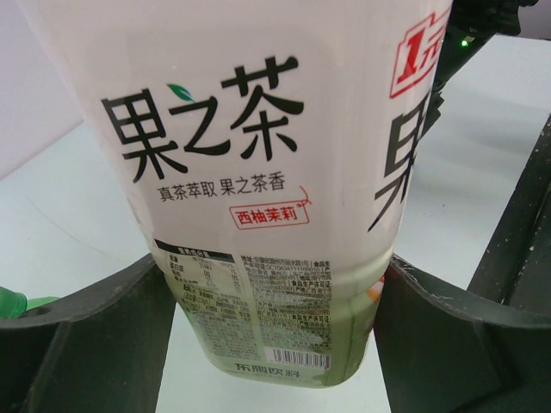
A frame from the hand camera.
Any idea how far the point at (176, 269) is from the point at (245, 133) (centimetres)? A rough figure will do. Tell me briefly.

5cm or so.

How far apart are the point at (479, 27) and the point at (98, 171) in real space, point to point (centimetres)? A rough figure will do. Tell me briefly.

Around 53cm.

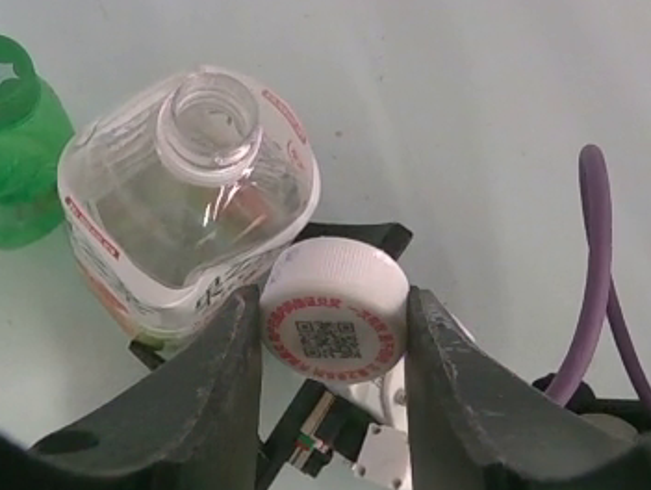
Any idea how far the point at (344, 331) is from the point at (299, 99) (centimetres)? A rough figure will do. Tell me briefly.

35cm or so.

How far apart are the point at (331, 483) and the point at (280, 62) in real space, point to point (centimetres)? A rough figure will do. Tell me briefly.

Around 26cm.

